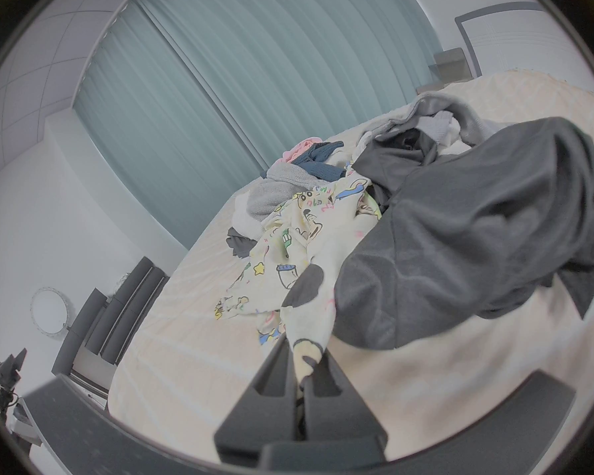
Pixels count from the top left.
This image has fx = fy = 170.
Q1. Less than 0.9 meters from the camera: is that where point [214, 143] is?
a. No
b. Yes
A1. a. No

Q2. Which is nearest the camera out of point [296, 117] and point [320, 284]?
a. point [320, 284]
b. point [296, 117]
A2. a. point [320, 284]

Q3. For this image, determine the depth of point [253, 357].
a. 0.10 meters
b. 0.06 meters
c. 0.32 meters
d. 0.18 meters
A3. d. 0.18 meters

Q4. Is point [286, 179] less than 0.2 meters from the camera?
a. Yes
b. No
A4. b. No

